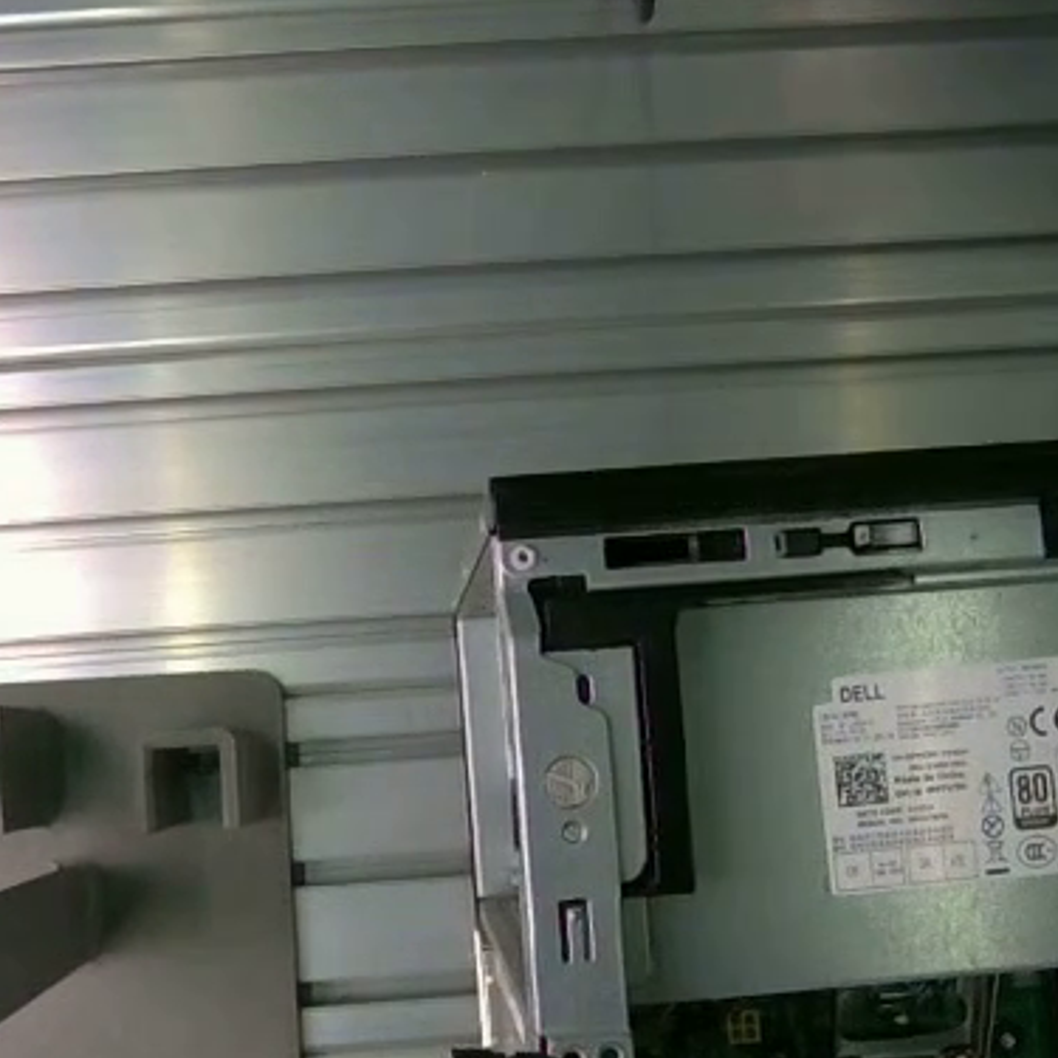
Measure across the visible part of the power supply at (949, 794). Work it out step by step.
Real size: about 7.6 cm
Endpoints: (931, 584), (965, 969)
Size in the image = sqrt((965 - 931)^2 + (969 - 584)^2) = 386 px
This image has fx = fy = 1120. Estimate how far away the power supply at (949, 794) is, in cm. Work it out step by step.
Depth = focal length * real size / size in the image = 1120 * 7.6 / 386 = 22.1 cm
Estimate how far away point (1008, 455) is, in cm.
21.1
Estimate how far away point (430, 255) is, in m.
0.380
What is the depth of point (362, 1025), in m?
0.368
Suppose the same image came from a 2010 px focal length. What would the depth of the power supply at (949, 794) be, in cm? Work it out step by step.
Depth = focal length * real size / size in the image = 2010 * 7.6 / 386 = 39.6 cm
